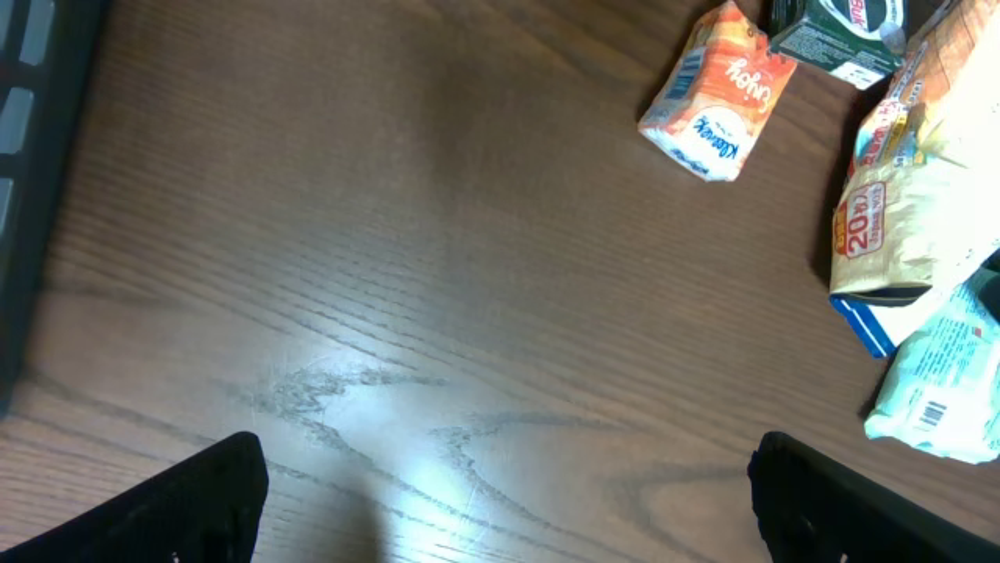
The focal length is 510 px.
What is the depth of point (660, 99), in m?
0.264
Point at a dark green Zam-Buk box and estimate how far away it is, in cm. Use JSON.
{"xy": [841, 36], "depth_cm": 23.8}
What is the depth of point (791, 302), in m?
0.305
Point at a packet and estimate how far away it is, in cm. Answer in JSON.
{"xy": [707, 116], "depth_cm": 24.4}
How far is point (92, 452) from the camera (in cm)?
27.0
